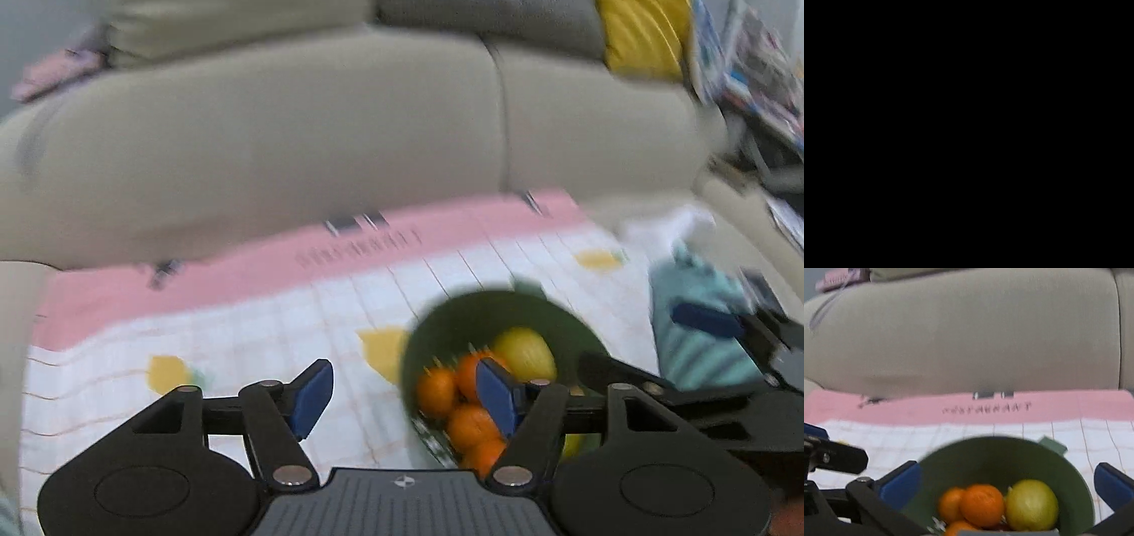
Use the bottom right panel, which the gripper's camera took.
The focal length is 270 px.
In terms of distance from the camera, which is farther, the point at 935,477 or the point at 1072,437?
the point at 1072,437

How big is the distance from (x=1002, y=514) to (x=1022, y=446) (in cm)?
8.3

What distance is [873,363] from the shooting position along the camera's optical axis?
631mm

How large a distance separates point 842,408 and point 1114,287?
67.2 cm

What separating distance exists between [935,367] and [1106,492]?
51.7 centimetres

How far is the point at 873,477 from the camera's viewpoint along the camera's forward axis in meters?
0.392

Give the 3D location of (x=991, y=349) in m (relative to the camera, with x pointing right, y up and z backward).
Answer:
(0.045, 0.110, -0.556)

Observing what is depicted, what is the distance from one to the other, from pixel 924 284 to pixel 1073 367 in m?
0.383

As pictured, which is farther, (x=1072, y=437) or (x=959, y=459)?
(x=1072, y=437)

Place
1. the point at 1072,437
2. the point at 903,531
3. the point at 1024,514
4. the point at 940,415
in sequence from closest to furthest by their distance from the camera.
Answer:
the point at 903,531 → the point at 1024,514 → the point at 1072,437 → the point at 940,415

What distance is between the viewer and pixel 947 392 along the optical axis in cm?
59.8

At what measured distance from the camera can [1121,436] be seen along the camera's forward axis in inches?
15.38

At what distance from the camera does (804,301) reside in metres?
0.863

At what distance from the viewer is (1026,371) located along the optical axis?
1.797 feet

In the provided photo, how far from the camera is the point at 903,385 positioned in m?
0.623

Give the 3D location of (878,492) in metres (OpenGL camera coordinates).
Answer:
(-0.035, -0.034, -0.096)

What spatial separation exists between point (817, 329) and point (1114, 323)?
75.7 cm

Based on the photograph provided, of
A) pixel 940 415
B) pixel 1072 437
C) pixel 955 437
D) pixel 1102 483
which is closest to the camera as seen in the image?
pixel 1102 483

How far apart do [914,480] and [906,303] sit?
55.0 cm

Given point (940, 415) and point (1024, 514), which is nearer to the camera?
point (1024, 514)

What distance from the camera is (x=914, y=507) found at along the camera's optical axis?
27.9 cm

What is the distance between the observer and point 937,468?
305 millimetres

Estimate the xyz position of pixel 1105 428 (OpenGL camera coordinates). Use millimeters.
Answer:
(226, -46, -409)
